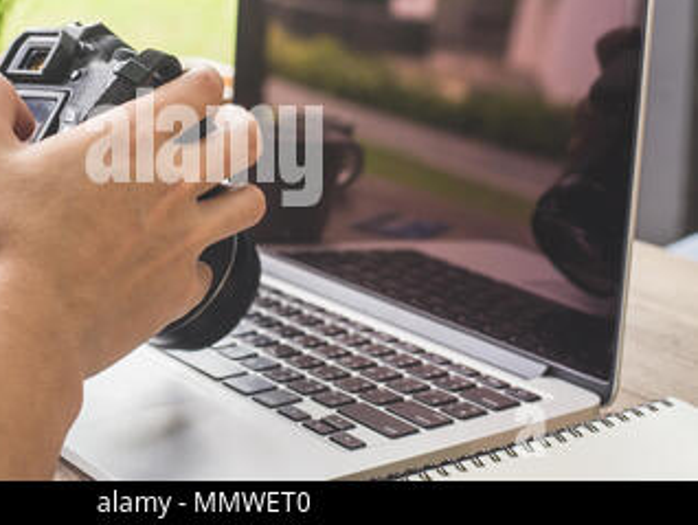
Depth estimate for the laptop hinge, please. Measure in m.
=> 1.027
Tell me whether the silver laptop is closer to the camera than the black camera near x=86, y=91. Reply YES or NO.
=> NO
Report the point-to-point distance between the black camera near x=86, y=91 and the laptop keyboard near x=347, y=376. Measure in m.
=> 0.202
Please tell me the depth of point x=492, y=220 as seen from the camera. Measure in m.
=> 0.990
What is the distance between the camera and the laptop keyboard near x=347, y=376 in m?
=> 0.932
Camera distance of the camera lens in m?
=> 0.887
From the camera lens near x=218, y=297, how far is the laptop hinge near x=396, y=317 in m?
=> 0.174
